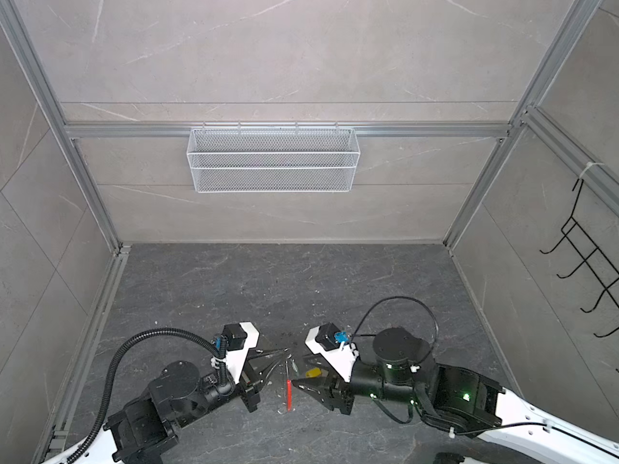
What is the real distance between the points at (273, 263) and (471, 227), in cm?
67.5
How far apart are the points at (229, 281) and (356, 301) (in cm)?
40.2
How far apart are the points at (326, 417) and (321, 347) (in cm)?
41.1
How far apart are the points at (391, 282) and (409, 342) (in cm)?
69.2
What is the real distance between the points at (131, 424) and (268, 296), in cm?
63.4
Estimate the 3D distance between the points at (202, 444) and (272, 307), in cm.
41.9
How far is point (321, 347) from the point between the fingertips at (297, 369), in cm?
11.5
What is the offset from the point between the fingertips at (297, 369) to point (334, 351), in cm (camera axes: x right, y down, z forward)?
4.5, -5.6, -10.5
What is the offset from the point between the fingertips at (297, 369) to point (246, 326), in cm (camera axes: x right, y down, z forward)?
-8.6, -9.1, -9.2
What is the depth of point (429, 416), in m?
0.479
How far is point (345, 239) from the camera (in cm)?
126.2
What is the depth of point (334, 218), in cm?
119.0
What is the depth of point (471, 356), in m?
0.964
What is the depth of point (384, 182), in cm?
107.8
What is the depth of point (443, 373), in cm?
50.9
